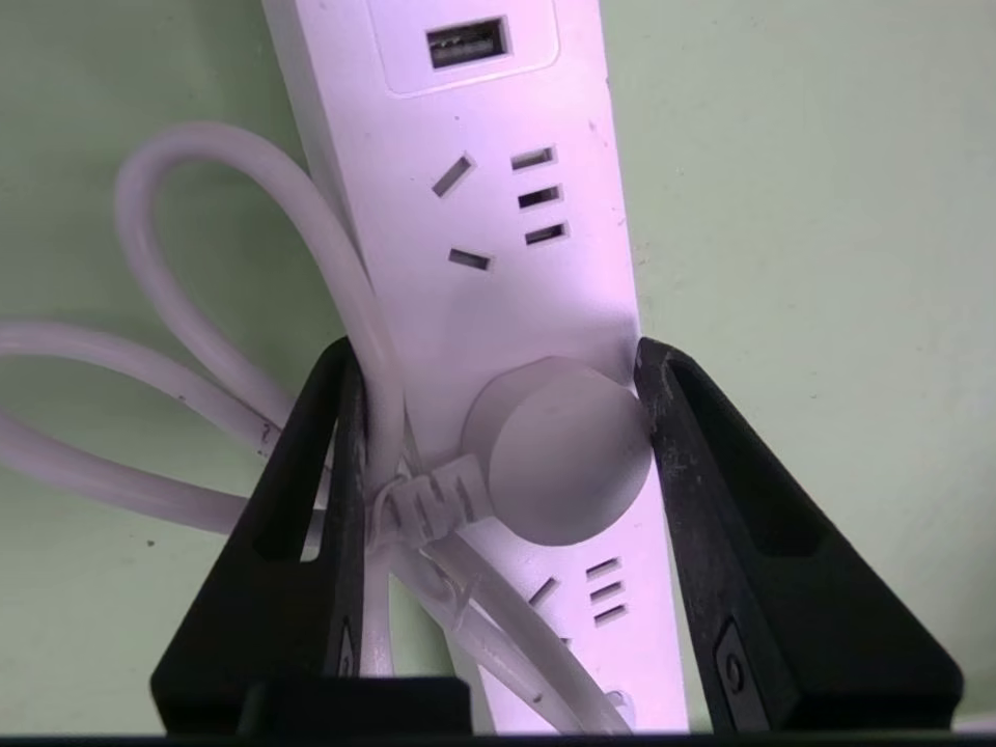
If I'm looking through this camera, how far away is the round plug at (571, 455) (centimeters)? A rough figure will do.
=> Roughly 13 cm.
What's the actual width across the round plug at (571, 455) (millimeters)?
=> The round plug at (571, 455): about 34 mm.
